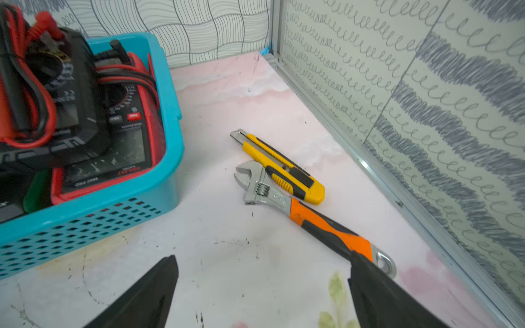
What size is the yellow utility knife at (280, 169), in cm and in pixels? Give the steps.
Real size: about 16.0 cm
Opposite edges: (231, 132), (322, 200)
Apparent size = sqrt((322 - 231)^2 + (200 - 132)^2) = 114 px
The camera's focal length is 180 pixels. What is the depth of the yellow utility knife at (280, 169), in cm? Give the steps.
Distance = focal length * real size / apparent size = 180 * 16.0 / 114 = 25.3 cm
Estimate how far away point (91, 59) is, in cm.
17.9
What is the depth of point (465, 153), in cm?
21.7
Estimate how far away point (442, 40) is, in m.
0.20
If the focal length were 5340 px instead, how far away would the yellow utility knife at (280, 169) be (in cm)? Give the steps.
Distance = focal length * real size / apparent size = 5340 * 16.0 / 114 = 749.5 cm
